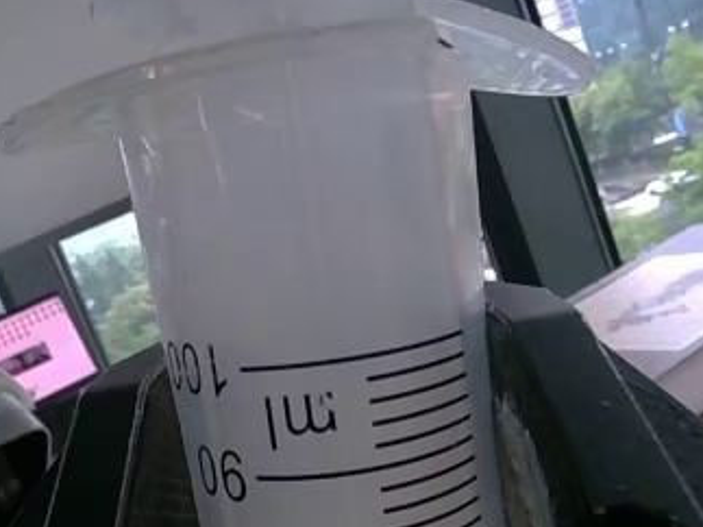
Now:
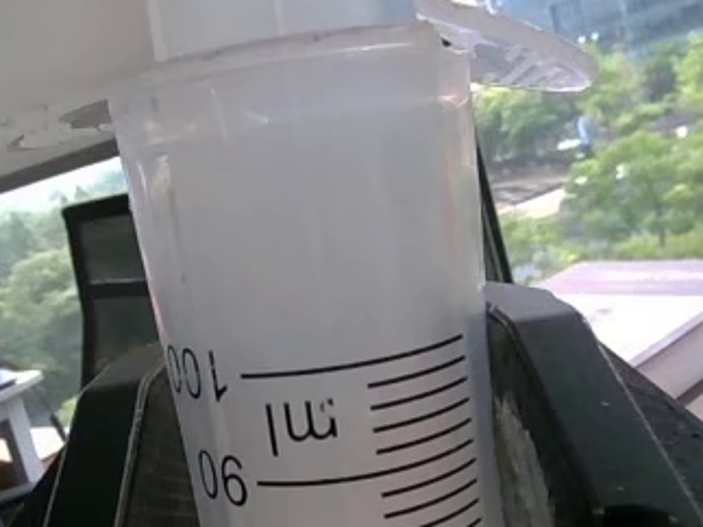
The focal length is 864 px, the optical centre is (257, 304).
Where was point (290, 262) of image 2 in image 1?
moved
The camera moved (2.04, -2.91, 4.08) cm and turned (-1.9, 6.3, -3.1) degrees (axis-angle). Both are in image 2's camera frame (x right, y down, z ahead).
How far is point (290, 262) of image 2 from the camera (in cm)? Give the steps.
Same point in image 1: it moved, so can't triangulate
Depth by eye ≈ 7.7 cm
